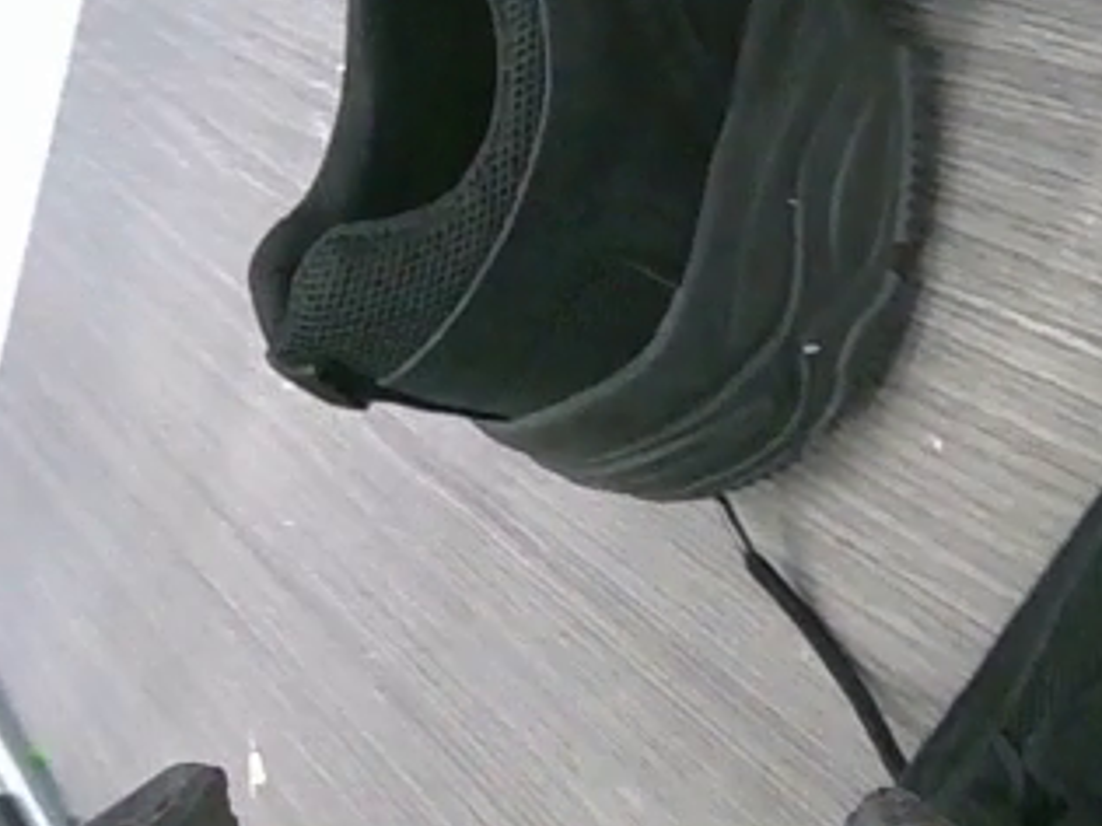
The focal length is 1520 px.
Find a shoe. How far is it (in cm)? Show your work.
Pixel: (592, 250)
Opposite edges: (348, 63), (922, 155)
Apparent size = √((922 - 348)² + (155 - 63)²) = 581 px
Actual size ≈ 11.1 cm
Distance from the camera = focal length × actual size / apparent size = 1520 × 11.1 / 581 = 29.0 cm
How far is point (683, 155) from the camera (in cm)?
26.7
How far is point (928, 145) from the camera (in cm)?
30.3
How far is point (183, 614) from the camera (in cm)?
55.0
